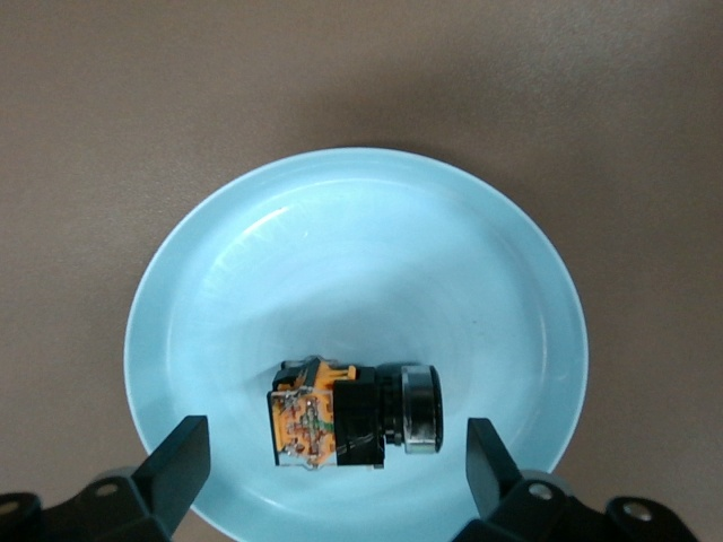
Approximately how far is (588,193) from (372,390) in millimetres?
119

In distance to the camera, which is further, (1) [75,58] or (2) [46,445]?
(2) [46,445]

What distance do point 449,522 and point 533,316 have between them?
0.106m

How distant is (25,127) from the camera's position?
168 mm

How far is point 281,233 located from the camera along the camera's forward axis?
0.175 metres

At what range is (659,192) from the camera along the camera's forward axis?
180 mm

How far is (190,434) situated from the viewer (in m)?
0.136

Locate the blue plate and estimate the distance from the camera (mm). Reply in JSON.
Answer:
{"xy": [338, 226], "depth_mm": 175}

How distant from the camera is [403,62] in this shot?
0.165 metres

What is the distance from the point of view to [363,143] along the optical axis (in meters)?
0.173

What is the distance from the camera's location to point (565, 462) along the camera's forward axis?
0.213 meters

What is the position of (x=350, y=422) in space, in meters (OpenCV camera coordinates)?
(-0.005, 0.056, 0.167)

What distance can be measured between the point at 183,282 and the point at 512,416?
15.4 cm

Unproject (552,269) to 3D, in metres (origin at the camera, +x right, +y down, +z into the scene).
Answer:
(0.073, -0.003, 0.170)

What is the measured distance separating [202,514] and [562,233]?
196mm

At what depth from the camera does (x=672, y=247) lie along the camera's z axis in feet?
0.612

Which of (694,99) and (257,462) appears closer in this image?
(694,99)

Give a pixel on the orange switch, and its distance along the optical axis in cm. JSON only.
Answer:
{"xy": [353, 413], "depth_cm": 16.6}

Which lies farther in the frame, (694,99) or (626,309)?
(626,309)
